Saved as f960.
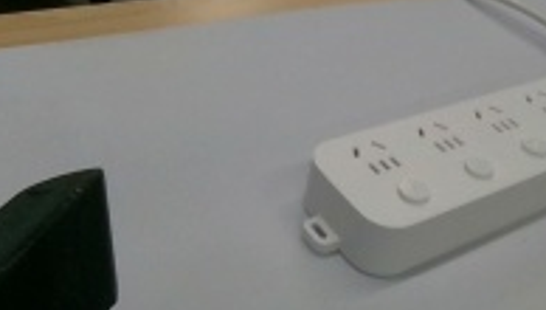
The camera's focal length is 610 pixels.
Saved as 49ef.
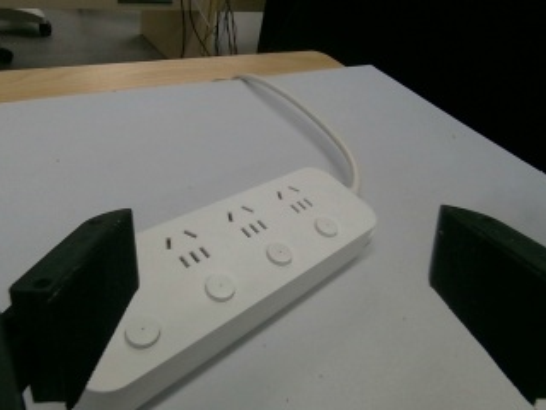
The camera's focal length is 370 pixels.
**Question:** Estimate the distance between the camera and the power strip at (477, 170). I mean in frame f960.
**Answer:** around 11.5 inches

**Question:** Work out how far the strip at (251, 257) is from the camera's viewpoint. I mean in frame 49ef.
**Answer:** around 7.9 inches

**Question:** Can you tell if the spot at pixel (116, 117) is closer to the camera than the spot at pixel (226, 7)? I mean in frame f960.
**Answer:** yes

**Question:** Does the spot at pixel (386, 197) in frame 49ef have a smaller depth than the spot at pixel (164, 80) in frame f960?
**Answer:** yes

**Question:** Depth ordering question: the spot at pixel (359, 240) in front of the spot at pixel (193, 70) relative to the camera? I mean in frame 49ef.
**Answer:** yes

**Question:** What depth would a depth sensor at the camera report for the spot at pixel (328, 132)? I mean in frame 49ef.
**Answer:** around 13.9 inches

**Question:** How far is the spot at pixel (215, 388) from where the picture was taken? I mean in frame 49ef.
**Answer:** around 6.9 inches

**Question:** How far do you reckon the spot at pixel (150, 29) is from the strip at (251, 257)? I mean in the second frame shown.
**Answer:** around 77.0 inches

